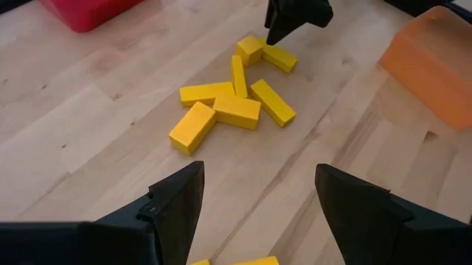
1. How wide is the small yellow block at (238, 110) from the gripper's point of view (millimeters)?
37 millimeters
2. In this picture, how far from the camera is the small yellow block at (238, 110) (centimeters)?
31.1 centimeters
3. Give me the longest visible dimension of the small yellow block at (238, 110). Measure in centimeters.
6.0 centimeters
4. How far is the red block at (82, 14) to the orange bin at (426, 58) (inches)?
20.5 inches
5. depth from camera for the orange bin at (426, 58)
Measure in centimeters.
35.4 centimeters
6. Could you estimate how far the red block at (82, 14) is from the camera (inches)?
14.0 inches
